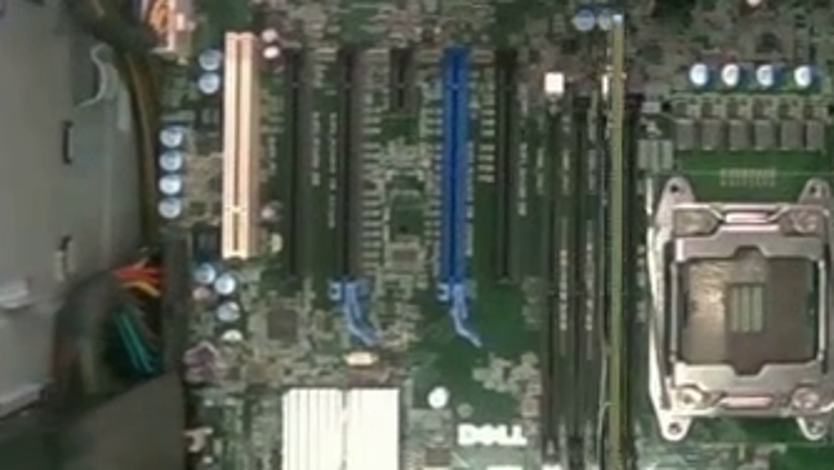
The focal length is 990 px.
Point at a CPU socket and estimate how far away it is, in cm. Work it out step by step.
Location: (747, 276)
Edges: (746, 203), (746, 416)
Size in the image = 416 − 203 = 213 px
Real size ≈ 8.4 cm
Depth = focal length × real size / size in the image = 990 × 8.4 / 213 = 39.0 cm
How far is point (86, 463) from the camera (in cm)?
28.7
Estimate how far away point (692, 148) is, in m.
0.391
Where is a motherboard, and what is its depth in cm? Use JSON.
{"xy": [585, 211], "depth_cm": 39.0}
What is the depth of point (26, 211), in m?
0.302
